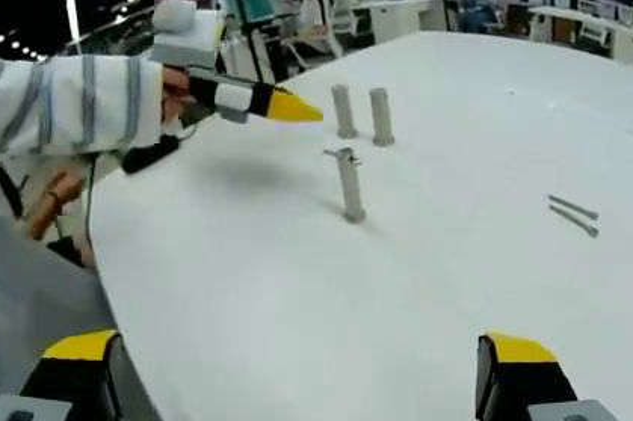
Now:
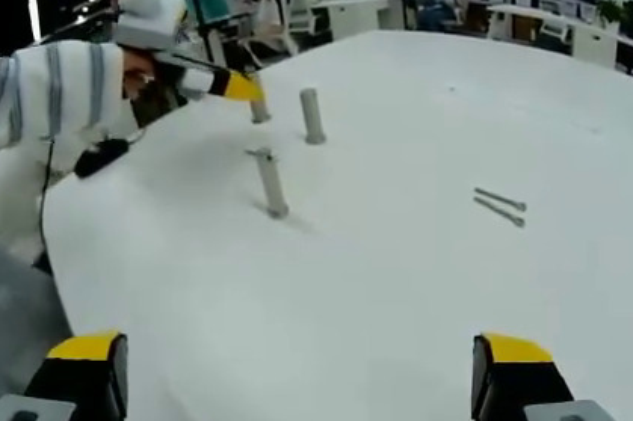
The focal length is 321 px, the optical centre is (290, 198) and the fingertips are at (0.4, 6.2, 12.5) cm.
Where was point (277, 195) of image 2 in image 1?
[355, 199]
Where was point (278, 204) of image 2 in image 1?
[355, 208]
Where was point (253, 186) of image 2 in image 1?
[329, 189]
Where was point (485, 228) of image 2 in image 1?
[559, 237]
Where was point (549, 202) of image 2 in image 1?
[620, 212]
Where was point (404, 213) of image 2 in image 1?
[483, 221]
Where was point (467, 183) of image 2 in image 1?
[539, 191]
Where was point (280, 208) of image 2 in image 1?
[356, 213]
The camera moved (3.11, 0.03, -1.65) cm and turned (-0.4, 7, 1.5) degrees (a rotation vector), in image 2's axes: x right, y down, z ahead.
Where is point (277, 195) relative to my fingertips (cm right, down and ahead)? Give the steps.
Match in image 1: (355, 199)
Lens distortion: small
Without the rotation = (355, 199) rotated by (0.4, -7, -1.5) degrees = (315, 196)
Disparity in x = 315 − 277 = 38 px
Pixels from centre = 315 − 290 = 25 px
Depth = (focal length × move right − pixels from centre × move ahead) / disparity = (321 × 3.11 − 25 × (-1.65)) / 38 = (998.31 − (-41.25)) / 38 = 1039.56 / 38 = 27.4 cm
Right of the camera = (x − centre x) × depth / focal length = (277 − 290) × 27.4 / 321 = -1.1 cm
Down from the camera = (y − centre y) × depth / focal length = (195 − 198) × 27.4 / 321 = -0.3 cm
From the fingertips = (right, down, depth) − fingertips = (-1.1, -0.3, 27.4) − (0.4, 6.2, 12.5) = (-1.5, -6.5, 14.9) cm
Between the fingers? no
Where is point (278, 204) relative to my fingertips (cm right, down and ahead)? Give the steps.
Match in image 1: (355, 208)
Lens distortion: small
Without the rotation = (355, 208) rotated by (0.4, -7, -1.5) degrees = (315, 204)
Disparity in x = 315 − 278 = 37 px
Pixels from centre = 315 − 290 = 25 px
Depth = (focal length × move right − pixels from centre × move ahead) / disparity = (321 × 3.11 − 25 × (-1.65)) / 37 = (998.31 − (-41.25)) / 37 = 1039.56 / 37 = 28.1 cm
Right of the camera = (x − centre x) × depth / focal length = (278 − 290) × 28.1 / 321 = -1.1 cm
Down from the camera = (y − centre y) × depth / focal length = (204 − 198) × 28.1 / 321 = 0.5 cm
From the fingertips = (right, down, depth) − fingertips = (-1.1, 0.5, 28.1) − (0.4, 6.2, 12.5) = (-1.5, -5.7, 15.6) cm
Between the fingers? no
